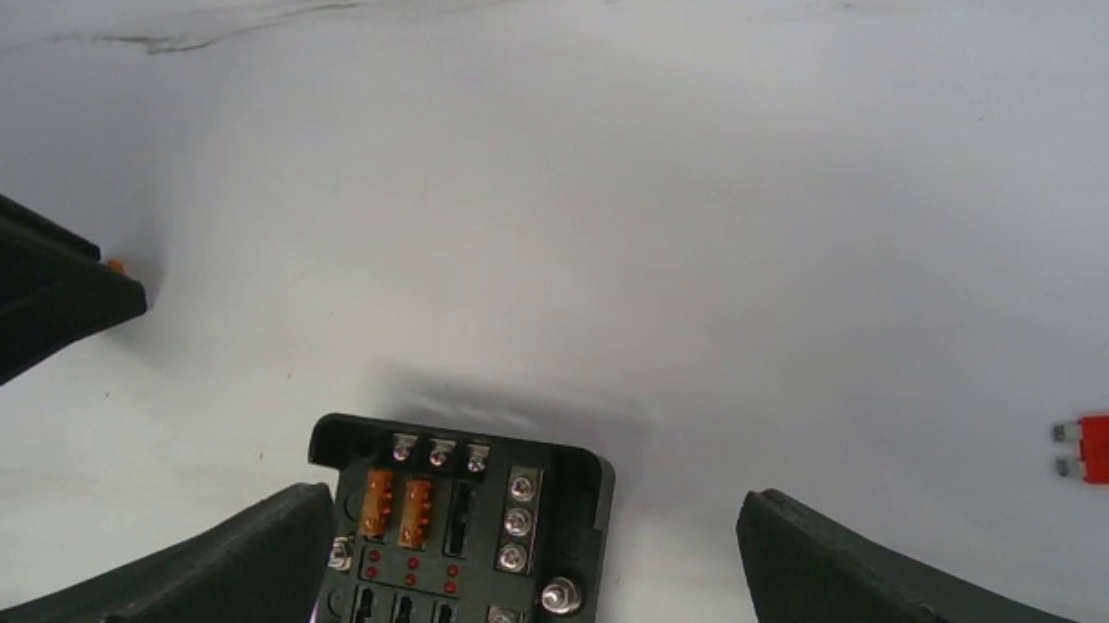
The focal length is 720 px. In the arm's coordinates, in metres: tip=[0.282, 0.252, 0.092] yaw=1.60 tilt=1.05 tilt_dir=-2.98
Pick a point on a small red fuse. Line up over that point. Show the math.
Small red fuse: at (1097, 434)
Going straight down, the gripper lands at: (578, 511)
Error right in the picture ≈ 0.142 m
Error up in the picture ≈ 0.020 m
Picture right, in the arm's axes = (cos(yaw), sin(yaw)) = (cos(1.60), sin(1.60)) = (-0.029, 1.000)
Picture up, in the arm's axes = (-sin(yaw), cos(yaw)) = (-1.000, -0.029)
Move = error right × picture right + error up × picture up = 0.142 × (-0.029, 1.000) + 0.020 × (-1.000, -0.029) = (-0.024, 0.141) m
Goal = tip + move = (0.282, 0.252) + (-0.024, 0.141) = (0.258, 0.393) m
Distance to move = √((-0.024)² + 0.141²) = 0.143 m
Lined up before the move (within 0.02 m)? 0.143 ≥ 0.02, so no
